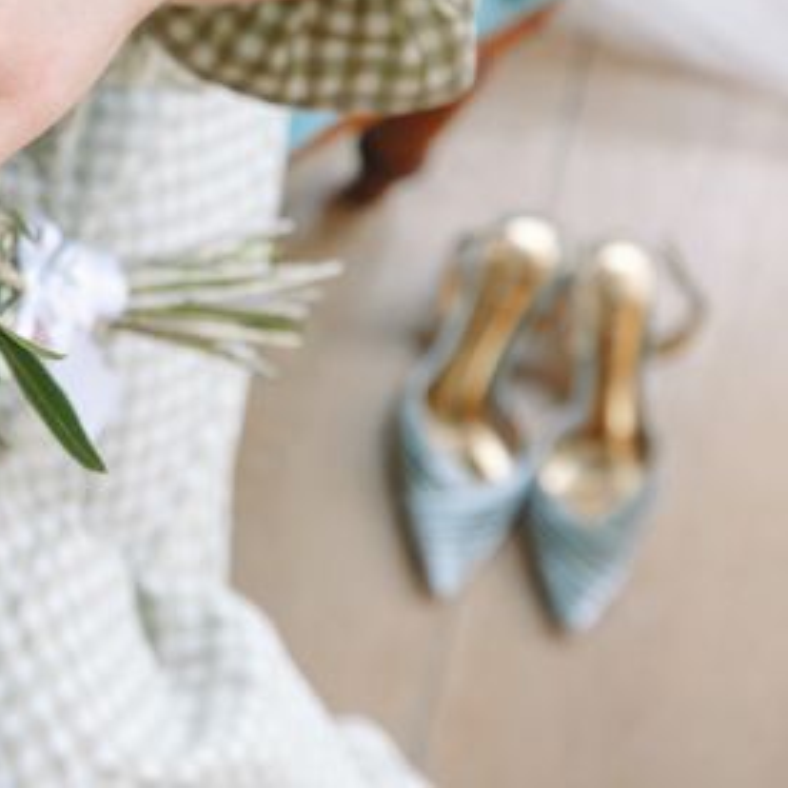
the light blue striped shoe at (603, 435) length estimate:
0.23 m
the pair of high heel shoes real width:
0.15 m
line length the light blue striped shoe at (603, 435) to the pair of high heel shoes at (558, 458):
0.03 m
